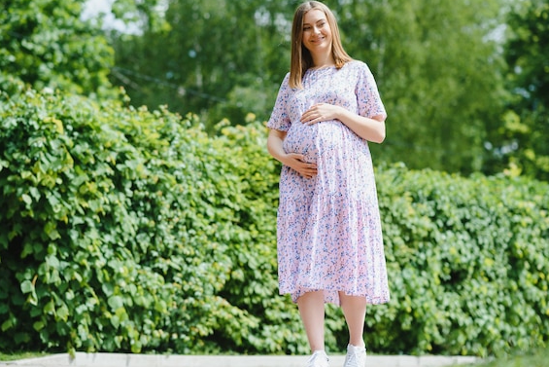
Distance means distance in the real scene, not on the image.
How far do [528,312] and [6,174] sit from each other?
6606 mm

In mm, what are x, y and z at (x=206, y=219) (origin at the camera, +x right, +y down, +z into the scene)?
(-586, 310, 8025)

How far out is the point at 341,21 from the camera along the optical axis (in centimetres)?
3093

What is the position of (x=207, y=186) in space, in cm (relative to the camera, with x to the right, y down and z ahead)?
(-58, 3, 806)

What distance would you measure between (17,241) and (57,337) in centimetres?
79

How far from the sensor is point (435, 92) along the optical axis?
106 feet

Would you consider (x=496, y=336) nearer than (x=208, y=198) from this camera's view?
No

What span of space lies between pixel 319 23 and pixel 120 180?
2.69 metres

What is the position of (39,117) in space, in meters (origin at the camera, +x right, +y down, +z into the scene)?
(-1.73, -0.49, 6.84)

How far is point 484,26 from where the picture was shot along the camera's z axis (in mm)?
38106

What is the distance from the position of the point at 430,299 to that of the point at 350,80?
4.88m

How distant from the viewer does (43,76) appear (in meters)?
18.2

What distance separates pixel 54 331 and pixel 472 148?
31219 millimetres

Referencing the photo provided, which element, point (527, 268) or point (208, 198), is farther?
point (527, 268)

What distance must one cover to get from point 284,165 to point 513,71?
94.1ft

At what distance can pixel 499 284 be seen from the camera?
10.7m

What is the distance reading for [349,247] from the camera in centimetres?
501

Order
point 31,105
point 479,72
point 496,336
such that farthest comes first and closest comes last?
point 479,72
point 496,336
point 31,105

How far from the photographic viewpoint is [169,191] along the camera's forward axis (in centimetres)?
767

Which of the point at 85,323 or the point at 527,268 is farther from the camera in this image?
the point at 527,268

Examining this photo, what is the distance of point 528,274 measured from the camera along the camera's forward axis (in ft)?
36.1

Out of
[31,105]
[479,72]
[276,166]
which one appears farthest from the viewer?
[479,72]

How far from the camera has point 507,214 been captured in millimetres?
10834
